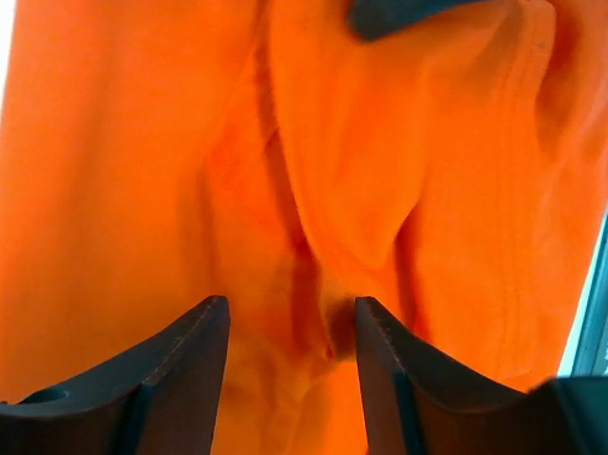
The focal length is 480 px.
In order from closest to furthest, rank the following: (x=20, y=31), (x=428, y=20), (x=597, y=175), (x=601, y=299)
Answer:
(x=20, y=31) → (x=428, y=20) → (x=597, y=175) → (x=601, y=299)

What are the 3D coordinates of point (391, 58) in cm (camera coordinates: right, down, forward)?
(2.8, -5.5, 15.9)

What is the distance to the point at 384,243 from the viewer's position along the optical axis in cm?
16.7

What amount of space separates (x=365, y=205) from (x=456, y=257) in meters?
0.046

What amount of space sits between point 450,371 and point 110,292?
107 millimetres

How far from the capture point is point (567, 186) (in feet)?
0.695

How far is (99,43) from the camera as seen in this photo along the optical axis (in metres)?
0.139

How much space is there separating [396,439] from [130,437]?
0.044 m

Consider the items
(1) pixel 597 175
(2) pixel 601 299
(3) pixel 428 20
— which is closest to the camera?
(3) pixel 428 20

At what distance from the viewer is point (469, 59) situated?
17.1cm

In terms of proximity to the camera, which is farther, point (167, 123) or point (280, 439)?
point (280, 439)

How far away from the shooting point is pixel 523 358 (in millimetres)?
200

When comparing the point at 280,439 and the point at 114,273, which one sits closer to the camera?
the point at 114,273

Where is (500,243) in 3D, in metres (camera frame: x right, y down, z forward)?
(0.077, 0.006, 0.189)

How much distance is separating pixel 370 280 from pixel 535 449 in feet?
0.429

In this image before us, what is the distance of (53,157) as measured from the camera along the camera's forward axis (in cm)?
13.8

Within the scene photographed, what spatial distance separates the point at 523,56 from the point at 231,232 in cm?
12.6

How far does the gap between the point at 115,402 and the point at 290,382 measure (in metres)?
0.107

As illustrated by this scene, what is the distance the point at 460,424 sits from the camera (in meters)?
0.049

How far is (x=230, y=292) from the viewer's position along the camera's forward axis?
0.160 m

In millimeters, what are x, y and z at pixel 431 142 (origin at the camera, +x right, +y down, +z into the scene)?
(45, -30, 172)

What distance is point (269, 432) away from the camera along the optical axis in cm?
16.8

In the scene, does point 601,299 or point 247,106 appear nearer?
point 247,106
